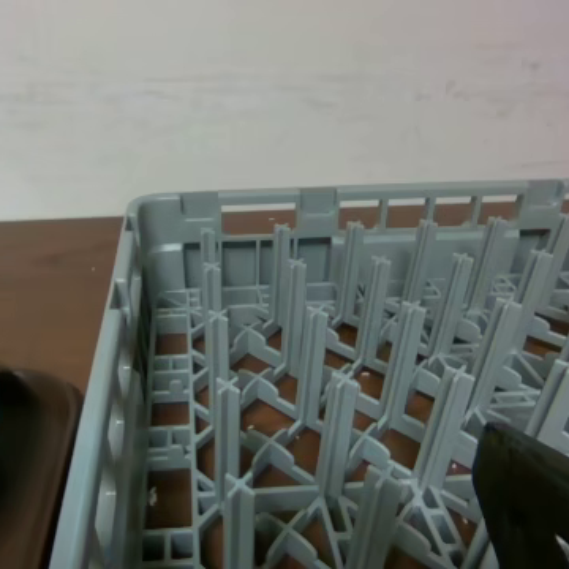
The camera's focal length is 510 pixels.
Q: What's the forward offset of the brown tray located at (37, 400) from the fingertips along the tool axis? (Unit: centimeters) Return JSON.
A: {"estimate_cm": 20.8}
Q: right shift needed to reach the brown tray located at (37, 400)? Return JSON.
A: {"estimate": false}
